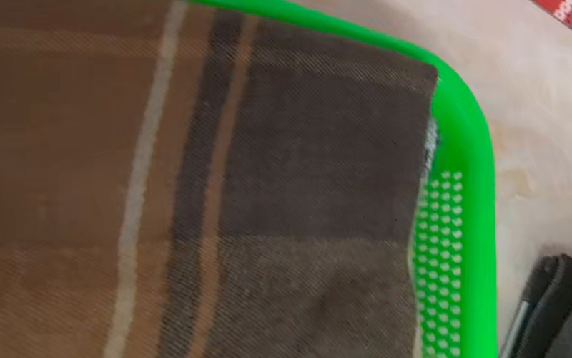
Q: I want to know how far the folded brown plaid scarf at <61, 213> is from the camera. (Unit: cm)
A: 24.2cm
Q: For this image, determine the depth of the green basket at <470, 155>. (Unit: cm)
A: 29.9cm
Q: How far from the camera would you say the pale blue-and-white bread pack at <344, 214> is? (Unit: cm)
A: Not in view
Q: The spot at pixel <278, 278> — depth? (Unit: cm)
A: 25.7cm
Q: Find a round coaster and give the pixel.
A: Can't see any round coaster
